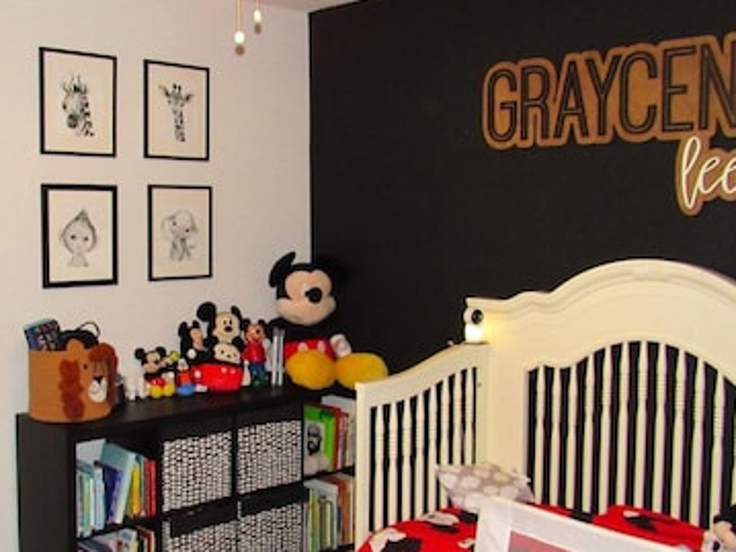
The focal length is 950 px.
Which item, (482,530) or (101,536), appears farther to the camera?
(101,536)

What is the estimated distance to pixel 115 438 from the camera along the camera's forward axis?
11.3 feet

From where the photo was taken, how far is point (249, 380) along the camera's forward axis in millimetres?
3847

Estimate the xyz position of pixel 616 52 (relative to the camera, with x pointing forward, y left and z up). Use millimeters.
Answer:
(3224, -827, 747)

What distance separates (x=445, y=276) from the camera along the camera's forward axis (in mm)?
3791

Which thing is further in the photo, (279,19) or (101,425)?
(279,19)

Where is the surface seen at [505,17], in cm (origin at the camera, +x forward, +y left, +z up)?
(353, -50, 95)

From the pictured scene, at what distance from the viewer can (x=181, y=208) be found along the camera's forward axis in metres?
3.82

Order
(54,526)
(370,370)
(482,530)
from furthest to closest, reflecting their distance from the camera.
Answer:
(370,370), (54,526), (482,530)

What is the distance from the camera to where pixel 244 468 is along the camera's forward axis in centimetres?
360

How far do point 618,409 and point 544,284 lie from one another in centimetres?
51

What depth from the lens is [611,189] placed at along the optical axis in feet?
10.7

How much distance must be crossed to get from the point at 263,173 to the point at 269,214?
0.60 feet

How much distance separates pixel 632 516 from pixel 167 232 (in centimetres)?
204

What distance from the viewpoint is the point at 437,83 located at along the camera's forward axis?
378 centimetres

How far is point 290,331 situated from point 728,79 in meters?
2.09

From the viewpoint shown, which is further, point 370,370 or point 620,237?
point 370,370

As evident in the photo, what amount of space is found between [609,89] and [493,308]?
88 cm

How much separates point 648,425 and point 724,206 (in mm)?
795

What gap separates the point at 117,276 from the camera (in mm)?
3627

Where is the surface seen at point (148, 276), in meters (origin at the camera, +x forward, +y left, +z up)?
(3.74, 0.88, 0.00)

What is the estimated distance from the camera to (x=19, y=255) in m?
3.35

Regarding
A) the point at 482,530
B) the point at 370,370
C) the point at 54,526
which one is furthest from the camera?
the point at 370,370
